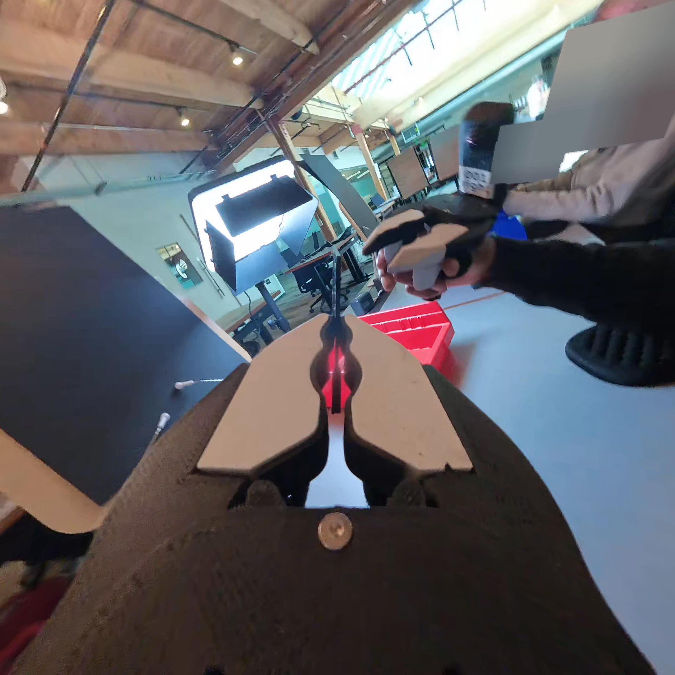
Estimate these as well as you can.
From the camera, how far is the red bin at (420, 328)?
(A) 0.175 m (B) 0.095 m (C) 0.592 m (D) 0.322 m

(C) 0.592 m

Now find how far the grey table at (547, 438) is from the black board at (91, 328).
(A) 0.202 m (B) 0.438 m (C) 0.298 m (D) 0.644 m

(D) 0.644 m

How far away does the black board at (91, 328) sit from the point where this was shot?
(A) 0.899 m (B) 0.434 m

(B) 0.434 m

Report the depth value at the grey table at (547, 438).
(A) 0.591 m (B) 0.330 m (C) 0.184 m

(B) 0.330 m

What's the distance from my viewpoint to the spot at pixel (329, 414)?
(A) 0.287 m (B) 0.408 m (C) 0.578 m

(C) 0.578 m

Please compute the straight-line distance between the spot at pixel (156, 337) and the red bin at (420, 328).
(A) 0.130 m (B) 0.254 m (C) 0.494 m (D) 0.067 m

(C) 0.494 m

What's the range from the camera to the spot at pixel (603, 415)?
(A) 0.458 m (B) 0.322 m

(B) 0.322 m

